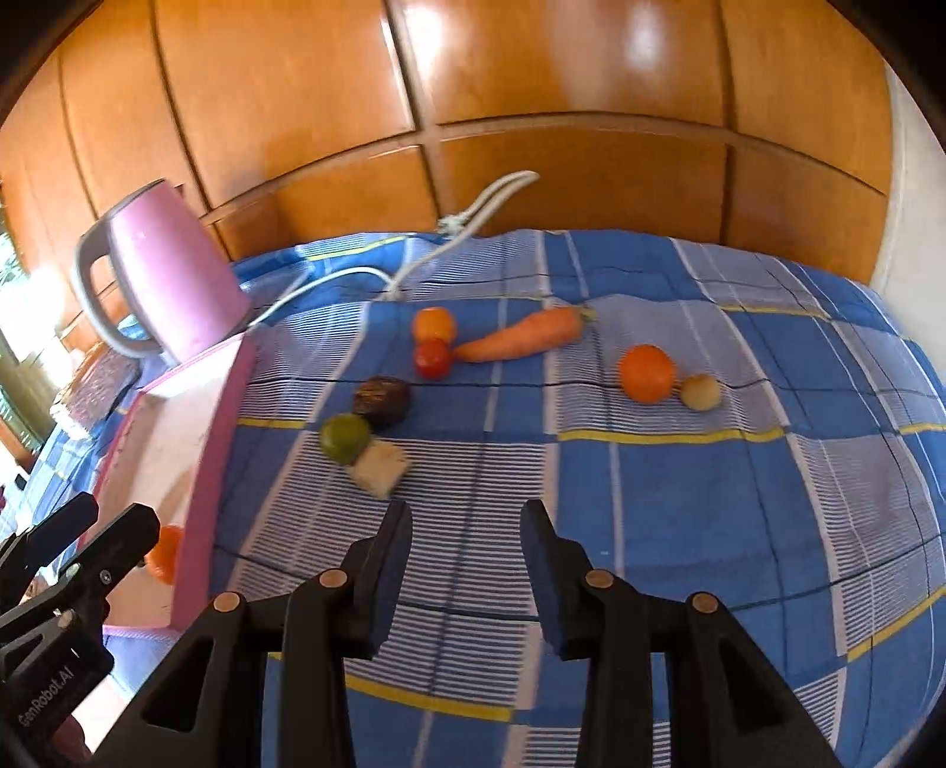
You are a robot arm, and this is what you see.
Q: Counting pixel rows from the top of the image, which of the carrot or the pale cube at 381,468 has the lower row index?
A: the carrot
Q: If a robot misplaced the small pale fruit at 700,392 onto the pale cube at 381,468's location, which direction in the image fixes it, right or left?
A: right
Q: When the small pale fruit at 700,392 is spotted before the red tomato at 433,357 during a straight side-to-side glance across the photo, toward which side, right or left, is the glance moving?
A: left
